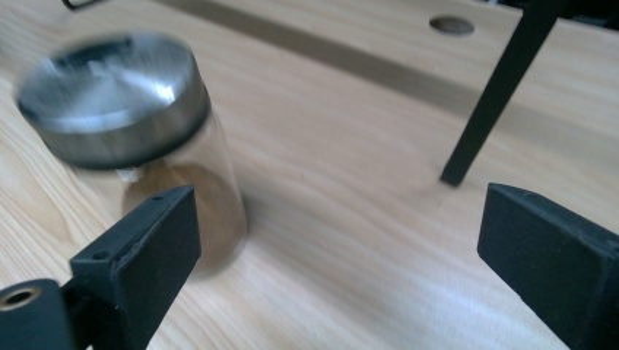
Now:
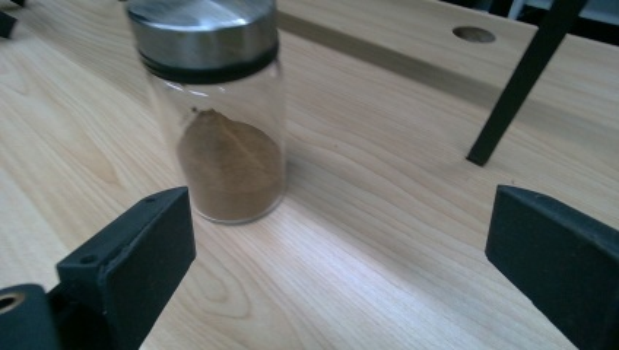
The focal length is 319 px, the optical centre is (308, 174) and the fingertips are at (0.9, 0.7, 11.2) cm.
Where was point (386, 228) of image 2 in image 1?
[352, 271]
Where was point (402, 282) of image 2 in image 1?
[368, 335]
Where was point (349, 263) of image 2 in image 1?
[313, 316]
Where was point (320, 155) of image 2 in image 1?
[284, 187]
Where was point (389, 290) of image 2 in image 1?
[353, 346]
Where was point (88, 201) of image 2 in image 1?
[37, 264]
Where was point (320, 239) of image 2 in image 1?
[284, 291]
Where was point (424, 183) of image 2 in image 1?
[394, 213]
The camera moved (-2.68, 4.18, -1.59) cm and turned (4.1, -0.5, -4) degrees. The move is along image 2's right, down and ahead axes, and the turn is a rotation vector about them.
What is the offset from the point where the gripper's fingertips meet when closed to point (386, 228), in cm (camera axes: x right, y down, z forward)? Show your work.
Same point in image 1: (352, 271)
Lens distortion: small
Without the rotation = (352, 271) rotated by (-4.1, 0.5, 4) degrees = (348, 300)
Disparity in y = 300 − 228 = 72 px
Pixels from centre = 300 − 174 = 126 px
Depth = (focal length × move down − pixels from centre × move ahead) ÷ disparity = (319 × 4.18 − 126 × (-1.59)) ÷ 72 = (1333.42 − (-200.34)) ÷ 72 = 1533.76 ÷ 72 = 21.3 cm
Right of the camera = (x − centre x) × depth ÷ focal length = (386 − 308) × 21.3 ÷ 319 = 5.2 cm
Down from the camera = (y − centre y) × depth ÷ focal length = (228 − 174) × 21.3 ÷ 319 = 3.6 cm
From the fingertips = (right, down, depth) − fingertips = (5.2, 3.6, 21.3) − (0.9, 0.7, 11.2) = (4.3, 2.9, 10.1) cm
Between the fingers? no
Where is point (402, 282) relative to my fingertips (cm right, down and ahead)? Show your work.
Same point in image 1: (368, 335)
Lens distortion: small
Without the rotation = (368, 335) rotated by (-4.1, 0.5, 4) degrees = (361, 369)
Disparity in y = 369 − 282 = 87 px
Pixels from centre = 369 − 174 = 195 px
Depth = (focal length × move down − pixels from centre × move ahead) ÷ disparity = (319 × 4.18 − 195 × (-1.59)) ÷ 87 = (1333.42 − (-310.05)) ÷ 87 = 1643.47 ÷ 87 = 18.9 cm
Right of the camera = (x − centre x) × depth ÷ focal length = (402 − 308) × 18.9 ÷ 319 = 5.6 cm
Down from the camera = (y − centre y) × depth ÷ focal length = (282 − 174) × 18.9 ÷ 319 = 6.4 cm
From the fingertips = (right, down, depth) − fingertips = (5.6, 6.4, 18.9) − (0.9, 0.7, 11.2) = (4.7, 5.7, 7.7) cm
Between the fingers? no
